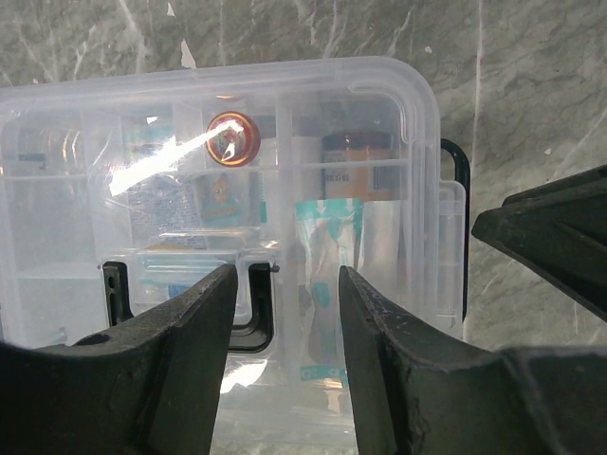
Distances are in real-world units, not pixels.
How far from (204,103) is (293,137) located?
0.04m

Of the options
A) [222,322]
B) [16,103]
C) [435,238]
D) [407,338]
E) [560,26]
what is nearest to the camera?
[407,338]

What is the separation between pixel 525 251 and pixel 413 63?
0.16 meters

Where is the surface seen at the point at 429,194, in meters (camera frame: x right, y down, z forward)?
(0.049, -0.014, 0.145)

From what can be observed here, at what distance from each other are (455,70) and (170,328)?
0.841 ft

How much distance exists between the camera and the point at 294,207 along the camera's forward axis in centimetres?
15.6

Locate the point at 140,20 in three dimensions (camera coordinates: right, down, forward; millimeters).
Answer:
(-126, -163, 286)

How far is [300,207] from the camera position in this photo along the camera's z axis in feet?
0.51

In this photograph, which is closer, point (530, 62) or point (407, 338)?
point (407, 338)

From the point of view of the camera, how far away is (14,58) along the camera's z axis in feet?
1.01

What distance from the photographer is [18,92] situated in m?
0.17

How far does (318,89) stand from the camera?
146 millimetres

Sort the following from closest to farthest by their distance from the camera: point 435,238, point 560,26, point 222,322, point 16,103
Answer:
point 222,322 < point 435,238 < point 16,103 < point 560,26

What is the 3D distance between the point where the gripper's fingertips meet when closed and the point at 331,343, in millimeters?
36

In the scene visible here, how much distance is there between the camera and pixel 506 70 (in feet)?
0.82

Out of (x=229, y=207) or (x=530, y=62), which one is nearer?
(x=229, y=207)

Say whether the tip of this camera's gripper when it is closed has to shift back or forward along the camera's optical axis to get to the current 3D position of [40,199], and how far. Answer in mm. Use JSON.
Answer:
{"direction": "forward", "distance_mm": 25}

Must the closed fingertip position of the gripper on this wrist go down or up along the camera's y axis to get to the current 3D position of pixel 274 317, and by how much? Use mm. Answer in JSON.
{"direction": "down", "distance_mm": 19}

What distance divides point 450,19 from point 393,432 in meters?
0.27

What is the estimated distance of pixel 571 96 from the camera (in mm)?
246

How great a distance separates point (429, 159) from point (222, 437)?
0.30 m

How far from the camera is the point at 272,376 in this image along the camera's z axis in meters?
0.16

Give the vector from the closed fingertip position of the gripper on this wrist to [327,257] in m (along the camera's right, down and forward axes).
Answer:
(0.010, -0.007, 0.012)

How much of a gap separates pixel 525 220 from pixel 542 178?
0.12m

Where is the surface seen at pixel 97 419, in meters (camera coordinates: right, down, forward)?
(-0.031, 0.028, 0.055)

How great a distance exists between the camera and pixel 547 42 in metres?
0.24

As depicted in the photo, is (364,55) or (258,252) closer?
(258,252)
